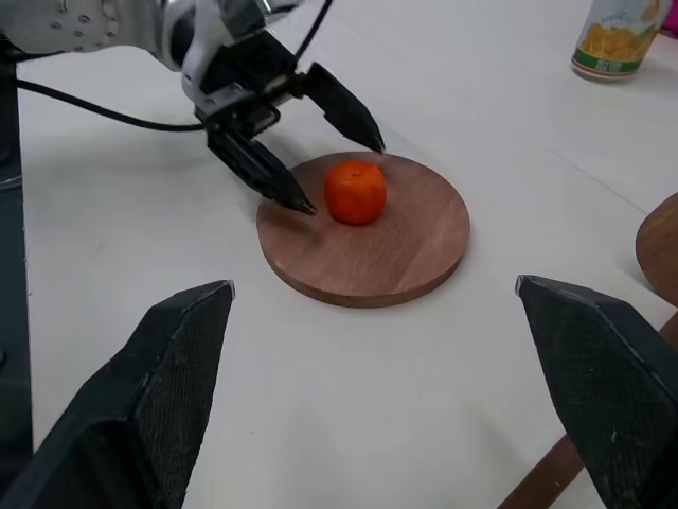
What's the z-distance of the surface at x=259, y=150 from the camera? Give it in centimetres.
about 26.3 cm
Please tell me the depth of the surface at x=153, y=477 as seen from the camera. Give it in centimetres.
about 6.1 cm
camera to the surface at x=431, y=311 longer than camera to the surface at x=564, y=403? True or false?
true
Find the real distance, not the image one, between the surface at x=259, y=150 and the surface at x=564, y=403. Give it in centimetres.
about 22.4 cm
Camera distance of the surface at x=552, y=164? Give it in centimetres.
about 34.6 cm
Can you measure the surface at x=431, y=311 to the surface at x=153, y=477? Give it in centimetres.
about 20.4 cm
